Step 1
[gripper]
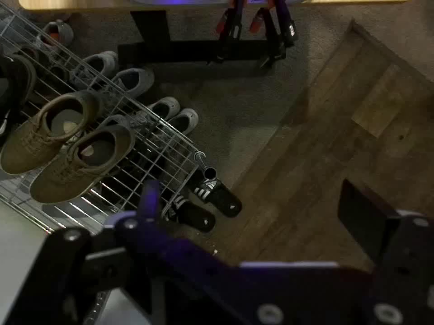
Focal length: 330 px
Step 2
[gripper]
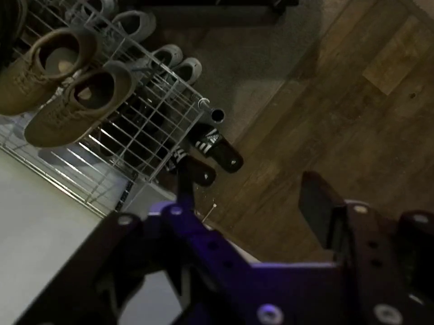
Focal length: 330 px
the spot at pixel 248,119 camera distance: 4.8 ft
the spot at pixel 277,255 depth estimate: 5.4 ft
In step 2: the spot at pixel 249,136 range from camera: 4.9 ft
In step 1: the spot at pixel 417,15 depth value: 5.1 ft
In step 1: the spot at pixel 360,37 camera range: 5.0 ft
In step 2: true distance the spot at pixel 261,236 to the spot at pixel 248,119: 1.8 ft
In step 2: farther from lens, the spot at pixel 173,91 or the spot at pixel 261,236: the spot at pixel 261,236
